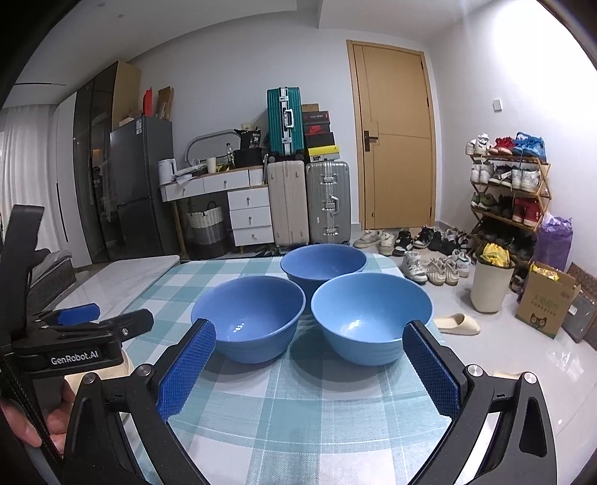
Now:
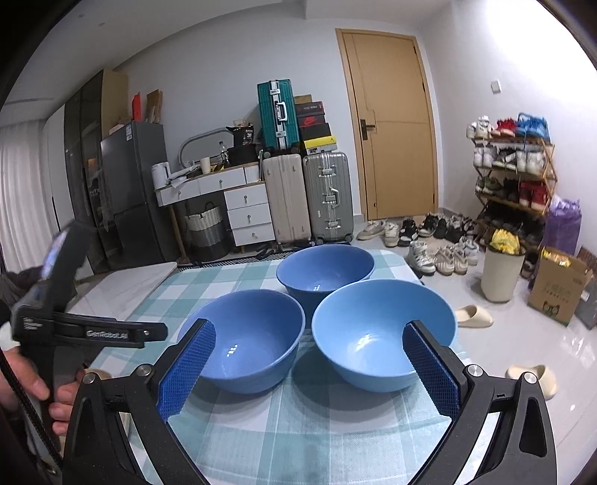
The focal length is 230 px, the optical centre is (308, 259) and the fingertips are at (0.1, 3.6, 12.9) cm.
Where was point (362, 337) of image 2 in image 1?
[354, 322]
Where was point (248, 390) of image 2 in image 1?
[251, 360]
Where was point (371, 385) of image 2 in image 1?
[361, 359]
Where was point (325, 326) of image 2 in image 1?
[323, 305]
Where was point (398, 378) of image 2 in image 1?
[382, 346]
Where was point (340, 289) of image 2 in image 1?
[337, 277]
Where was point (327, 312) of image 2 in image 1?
[325, 294]
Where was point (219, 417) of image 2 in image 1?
[223, 385]
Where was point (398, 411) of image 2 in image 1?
[383, 384]
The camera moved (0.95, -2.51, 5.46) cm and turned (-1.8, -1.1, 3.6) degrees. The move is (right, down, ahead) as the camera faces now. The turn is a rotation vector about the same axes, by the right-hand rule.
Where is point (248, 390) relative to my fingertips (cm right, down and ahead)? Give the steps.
In image 1: (251, 360)
Lens distortion: too large to triangulate
Depth by eye ≈ 22.4 cm
Right of the camera ≈ -6.8 cm
Down from the camera ≈ 15.0 cm
Offset = (right, down, depth) − fingertips = (-6.8, 15.0, 22.4) − (0.1, 3.6, 12.9) = (-6.9, 11.4, 9.5) cm
Between the fingers? no
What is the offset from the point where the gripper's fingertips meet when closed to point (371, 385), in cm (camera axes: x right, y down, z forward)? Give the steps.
In image 1: (361, 359)
Lens distortion: too large to triangulate
Depth by eye ≈ 19.7 cm
Right of the camera ≈ 6.3 cm
Down from the camera ≈ 12.6 cm
Offset = (right, down, depth) − fingertips = (6.3, 12.6, 19.7) − (0.1, 3.6, 12.9) = (6.2, 9.0, 6.8) cm
Between the fingers? no
